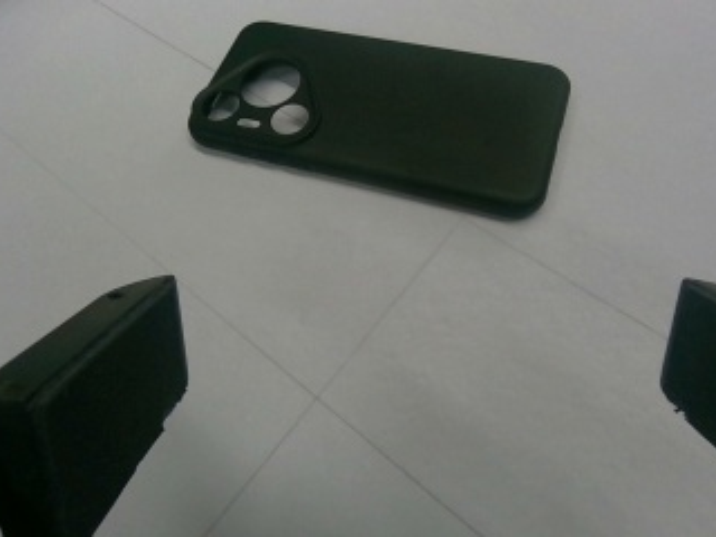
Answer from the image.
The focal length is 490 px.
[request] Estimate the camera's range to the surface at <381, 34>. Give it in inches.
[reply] ~9.9 inches
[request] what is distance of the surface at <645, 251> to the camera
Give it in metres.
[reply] ~0.184 metres
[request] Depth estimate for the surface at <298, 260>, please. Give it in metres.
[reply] ~0.204 metres
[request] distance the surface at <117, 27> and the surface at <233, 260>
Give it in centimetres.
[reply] ~17.4 centimetres
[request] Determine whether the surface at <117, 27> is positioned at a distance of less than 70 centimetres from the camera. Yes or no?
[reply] yes
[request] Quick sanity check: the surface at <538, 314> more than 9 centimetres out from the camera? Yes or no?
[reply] yes
